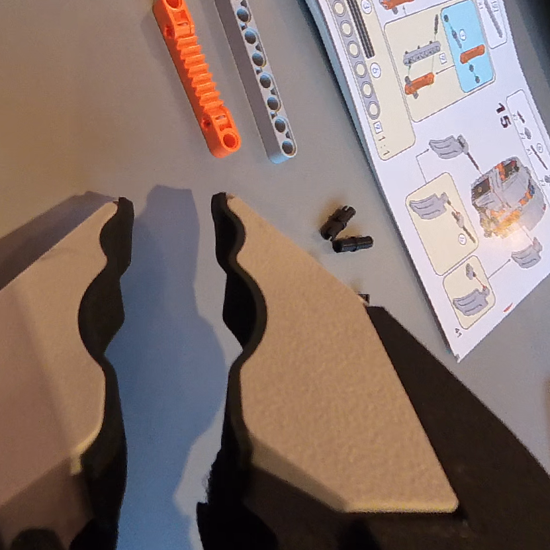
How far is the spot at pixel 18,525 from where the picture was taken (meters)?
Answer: 0.060m.
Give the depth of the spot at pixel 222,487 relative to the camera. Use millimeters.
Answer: 167mm.
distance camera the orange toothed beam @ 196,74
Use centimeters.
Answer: 16.9cm.
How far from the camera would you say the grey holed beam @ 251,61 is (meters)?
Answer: 0.181m.
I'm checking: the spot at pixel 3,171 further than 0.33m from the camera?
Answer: No.
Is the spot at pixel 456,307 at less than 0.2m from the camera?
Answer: No.
